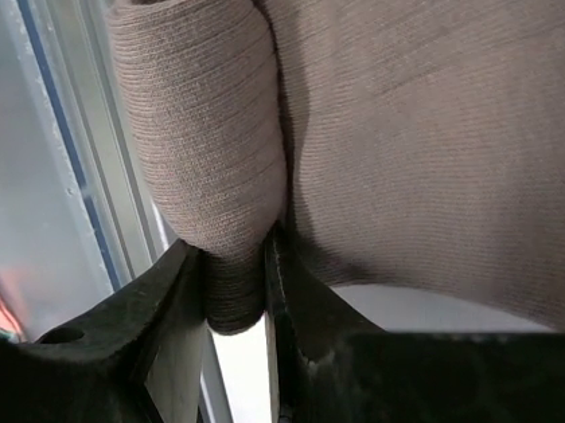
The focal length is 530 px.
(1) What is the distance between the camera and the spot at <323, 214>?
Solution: 12.5 centimetres
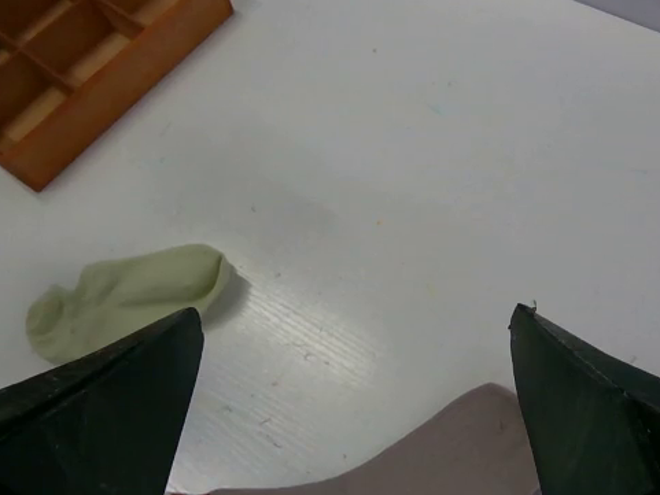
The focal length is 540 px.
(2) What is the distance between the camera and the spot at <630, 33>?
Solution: 47.7 centimetres
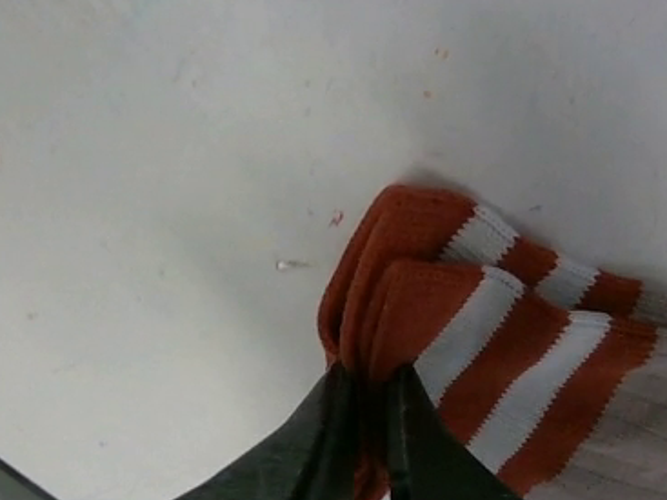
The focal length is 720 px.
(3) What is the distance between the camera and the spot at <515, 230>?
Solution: 12.8 centimetres
